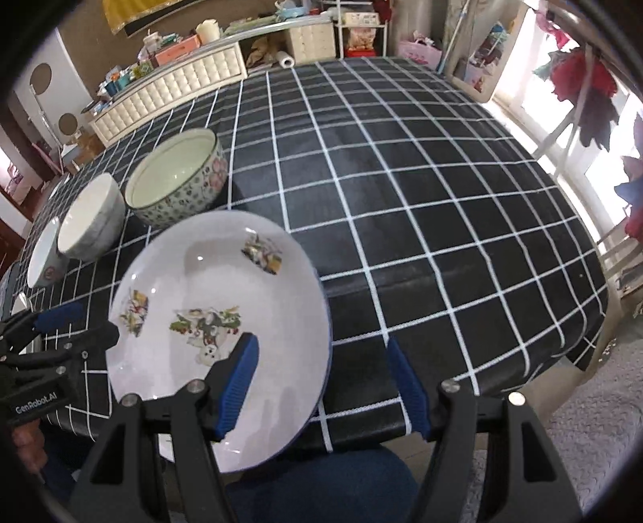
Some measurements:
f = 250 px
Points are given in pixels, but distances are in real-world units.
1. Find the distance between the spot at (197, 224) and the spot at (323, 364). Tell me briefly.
Roughly 13.9 cm.
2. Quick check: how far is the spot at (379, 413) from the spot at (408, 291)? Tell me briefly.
About 8.6 cm.
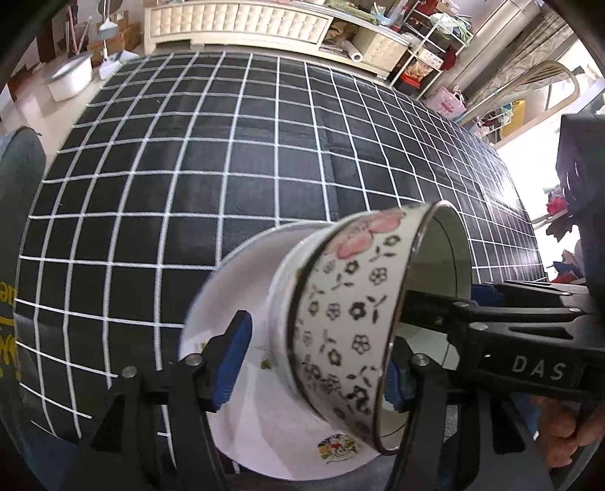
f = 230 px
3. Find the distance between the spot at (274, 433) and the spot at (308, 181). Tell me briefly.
Roughly 22.9 cm.
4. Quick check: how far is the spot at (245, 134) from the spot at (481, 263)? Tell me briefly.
About 39.2 cm.
